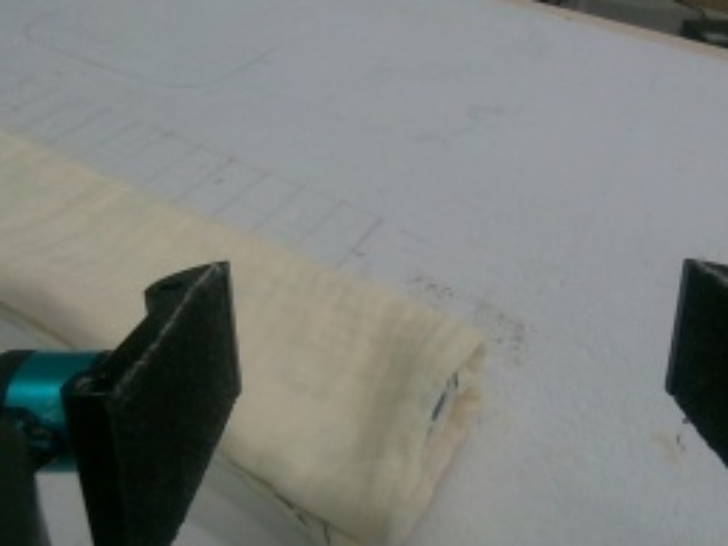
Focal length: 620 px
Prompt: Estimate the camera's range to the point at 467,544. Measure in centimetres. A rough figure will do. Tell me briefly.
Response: The point at 467,544 appears at a camera distance of 16 centimetres.

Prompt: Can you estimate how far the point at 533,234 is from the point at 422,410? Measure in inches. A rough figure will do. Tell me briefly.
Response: A string stretched from the point at 422,410 to the point at 533,234 would measure 5 inches.

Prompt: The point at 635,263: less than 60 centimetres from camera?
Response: Yes

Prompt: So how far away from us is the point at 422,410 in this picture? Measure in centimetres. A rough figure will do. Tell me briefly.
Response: Relative to the camera, the point at 422,410 sits at a depth of 16 centimetres.

